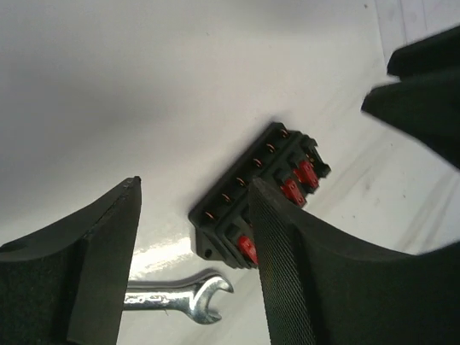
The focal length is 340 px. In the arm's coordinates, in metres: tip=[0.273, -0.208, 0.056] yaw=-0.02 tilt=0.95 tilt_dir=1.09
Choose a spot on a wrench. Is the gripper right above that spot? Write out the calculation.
Wrench: pixel (189, 298)
Going straight down, the gripper lands at: (140, 169)
Error right in the picture ≈ 0.030 m
Error up in the picture ≈ -0.082 m
Picture right, in the arm's axes = (cos(yaw), sin(yaw)) = (cos(-0.02), sin(-0.02)) = (1.000, -0.020)
Picture up, in the arm's axes = (-sin(yaw), cos(yaw)) = (0.020, 1.000)
Move = error right · picture right + error up · picture up = 0.030 · (1.000, -0.020) + (-0.082) · (0.020, 1.000) = (0.028, -0.083) m
Goal = tip + move = (0.273, -0.208) + (0.028, -0.083) = (0.301, -0.291) m
Distance to move = √(0.028² + (-0.083)²) = 0.088 m
Lined up (within 0.02 m)? 0.088 ≥ 0.02, so no
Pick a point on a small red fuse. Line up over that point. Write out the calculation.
Small red fuse: pixel (290, 189)
Going straight down, the gripper lands at: (140, 169)
Error right in the picture ≈ 0.085 m
Error up in the picture ≈ -0.015 m
Picture right, in the arm's axes = (cos(yaw), sin(yaw)) = (cos(-0.02), sin(-0.02)) = (1.000, -0.020)
Picture up, in the arm's axes = (-sin(yaw), cos(yaw)) = (0.020, 1.000)
Move = error right · picture right + error up · picture up = 0.085 · (1.000, -0.020) + (-0.015) · (0.020, 1.000) = (0.085, -0.017) m
Goal = tip + move = (0.273, -0.208) + (0.085, -0.017) = (0.358, -0.225) m
Distance to move = √(0.085² + (-0.017)²) = 0.087 m
Lined up already (within 0.02 m)? 0.087 ≥ 0.02, so no
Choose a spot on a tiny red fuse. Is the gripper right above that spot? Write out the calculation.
Tiny red fuse: pixel (247, 246)
Going straight down, the gripper lands at: (140, 169)
Error right in the picture ≈ 0.049 m
Error up in the picture ≈ -0.043 m
Picture right, in the arm's axes = (cos(yaw), sin(yaw)) = (cos(-0.02), sin(-0.02)) = (1.000, -0.020)
Picture up, in the arm's axes = (-sin(yaw), cos(yaw)) = (0.020, 1.000)
Move = error right · picture right + error up · picture up = 0.049 · (1.000, -0.020) + (-0.043) · (0.020, 1.000) = (0.048, -0.044) m
Goal = tip + move = (0.273, -0.208) + (0.048, -0.044) = (0.321, -0.252) m
Distance to move = √(0.048² + (-0.044)²) = 0.065 m
Lined up (within 0.02 m)? 0.065 ≥ 0.02, so no
